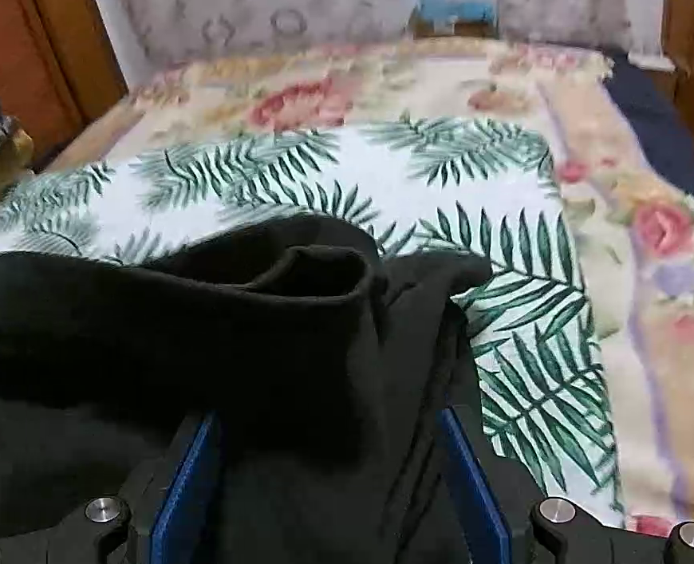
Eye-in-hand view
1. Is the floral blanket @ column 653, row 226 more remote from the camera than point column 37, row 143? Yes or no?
No.
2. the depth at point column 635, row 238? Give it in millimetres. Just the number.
594
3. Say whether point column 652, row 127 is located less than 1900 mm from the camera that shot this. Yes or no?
Yes.
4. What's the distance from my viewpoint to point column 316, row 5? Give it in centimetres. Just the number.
182.1
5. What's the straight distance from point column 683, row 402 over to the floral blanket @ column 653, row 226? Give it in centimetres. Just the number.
29.8
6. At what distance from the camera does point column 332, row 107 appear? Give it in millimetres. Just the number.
1050
